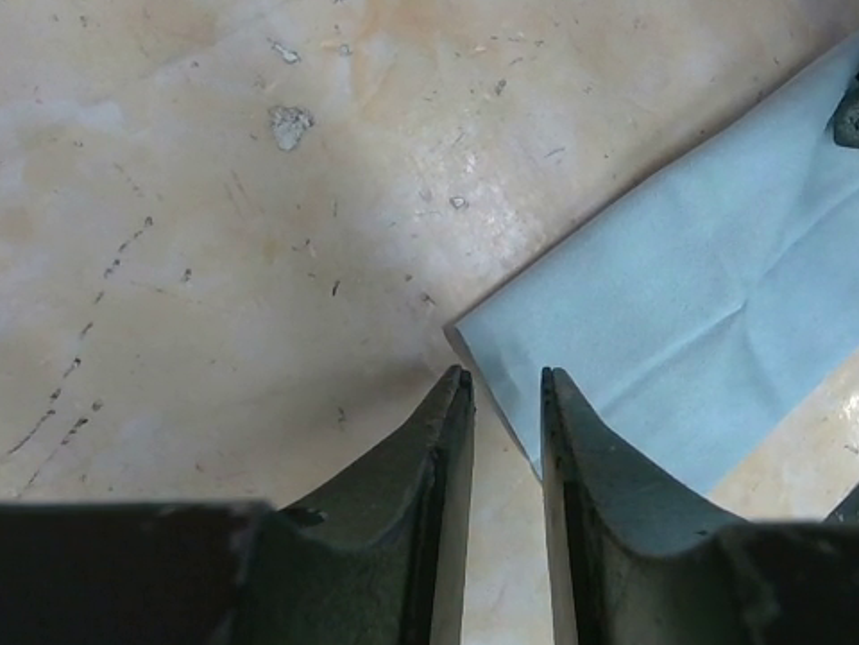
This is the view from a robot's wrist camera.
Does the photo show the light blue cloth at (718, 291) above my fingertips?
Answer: Yes.
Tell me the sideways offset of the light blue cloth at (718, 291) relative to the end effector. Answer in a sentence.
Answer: With respect to the gripper tips, the lateral displacement of the light blue cloth at (718, 291) is 5.4 cm right.
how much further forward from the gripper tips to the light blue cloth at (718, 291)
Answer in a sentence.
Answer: Ignoring sideways offset, the light blue cloth at (718, 291) is ahead of the fingertips along the approach axis by 3.6 cm.
